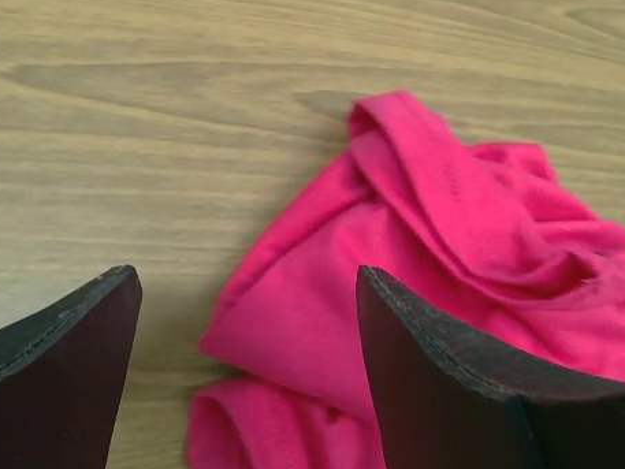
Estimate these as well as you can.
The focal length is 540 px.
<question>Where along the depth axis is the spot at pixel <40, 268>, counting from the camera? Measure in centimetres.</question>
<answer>18.7 centimetres</answer>
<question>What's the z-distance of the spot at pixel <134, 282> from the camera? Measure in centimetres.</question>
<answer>14.4 centimetres</answer>
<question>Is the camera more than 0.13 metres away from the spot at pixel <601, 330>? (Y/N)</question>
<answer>Y</answer>
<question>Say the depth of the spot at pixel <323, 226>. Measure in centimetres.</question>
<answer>20.7 centimetres</answer>
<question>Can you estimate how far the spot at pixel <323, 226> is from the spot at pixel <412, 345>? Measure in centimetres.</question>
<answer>11.3 centimetres</answer>
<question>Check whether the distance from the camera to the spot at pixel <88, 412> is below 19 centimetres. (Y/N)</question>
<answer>Y</answer>
